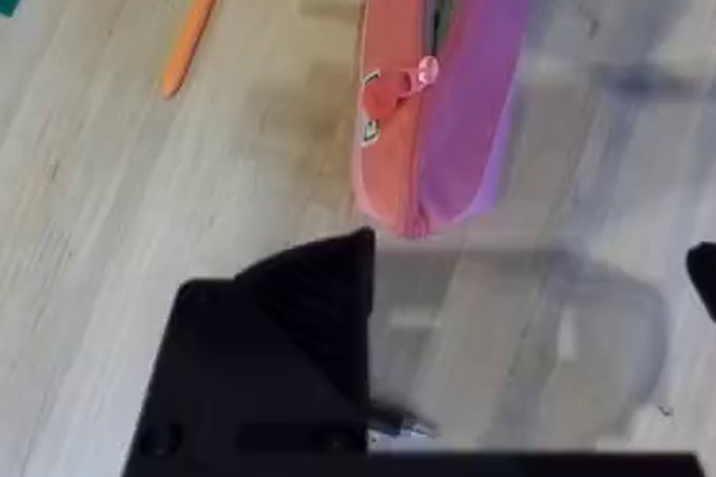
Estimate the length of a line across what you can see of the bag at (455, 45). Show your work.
Physical size ≈ 7.6 cm
Endpoints: (364, 35), (517, 52)
Size in the image = √((517 - 364)² + (52 - 35)²) = 154 px
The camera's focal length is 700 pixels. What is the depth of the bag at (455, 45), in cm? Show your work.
Depth = focal length · physical size / size in the image = 700 · 7.6 / 154 = 34.5 cm
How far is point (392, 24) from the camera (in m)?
0.320
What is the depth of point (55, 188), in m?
0.409
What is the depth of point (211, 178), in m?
0.405
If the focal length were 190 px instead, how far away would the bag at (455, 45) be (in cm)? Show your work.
Depth = focal length · physical size / size in the image = 190 · 7.6 / 154 = 9.4 cm
